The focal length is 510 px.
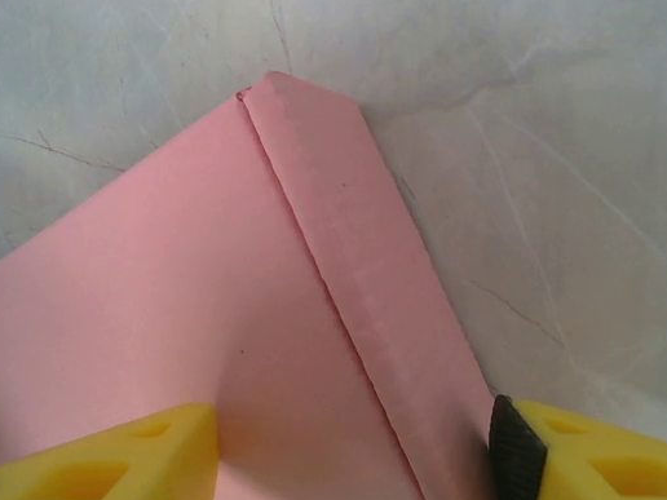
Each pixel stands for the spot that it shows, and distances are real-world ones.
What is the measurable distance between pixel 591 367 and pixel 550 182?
40mm

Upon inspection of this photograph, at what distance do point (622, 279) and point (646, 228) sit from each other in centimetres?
1.1

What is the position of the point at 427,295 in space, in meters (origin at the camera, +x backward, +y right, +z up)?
(-0.103, 0.019, -0.009)

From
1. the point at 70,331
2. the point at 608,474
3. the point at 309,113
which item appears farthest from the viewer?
the point at 70,331

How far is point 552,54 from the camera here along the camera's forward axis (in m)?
0.097

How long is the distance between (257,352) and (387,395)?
0.078 feet

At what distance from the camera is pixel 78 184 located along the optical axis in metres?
0.158

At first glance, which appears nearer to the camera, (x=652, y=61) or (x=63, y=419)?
(x=652, y=61)

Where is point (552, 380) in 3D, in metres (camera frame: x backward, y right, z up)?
(-0.108, 0.047, -0.028)

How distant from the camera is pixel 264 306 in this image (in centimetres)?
8.6

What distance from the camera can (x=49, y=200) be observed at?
6.51 inches

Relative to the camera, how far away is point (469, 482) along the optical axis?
0.084m

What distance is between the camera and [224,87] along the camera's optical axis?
13.0cm

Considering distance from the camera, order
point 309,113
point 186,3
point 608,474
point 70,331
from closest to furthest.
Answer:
1. point 608,474
2. point 309,113
3. point 70,331
4. point 186,3

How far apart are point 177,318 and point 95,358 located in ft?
0.086

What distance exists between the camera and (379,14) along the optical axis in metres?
0.110

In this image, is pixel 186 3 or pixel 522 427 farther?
pixel 186 3

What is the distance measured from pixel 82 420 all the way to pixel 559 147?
11.6 centimetres

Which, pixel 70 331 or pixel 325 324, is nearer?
pixel 325 324

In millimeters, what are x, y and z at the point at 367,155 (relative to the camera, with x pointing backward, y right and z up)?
(-107, 7, 20)

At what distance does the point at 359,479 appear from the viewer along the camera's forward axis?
8.5 centimetres

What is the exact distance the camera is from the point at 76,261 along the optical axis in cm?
10.5

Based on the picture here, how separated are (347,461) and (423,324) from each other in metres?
0.027
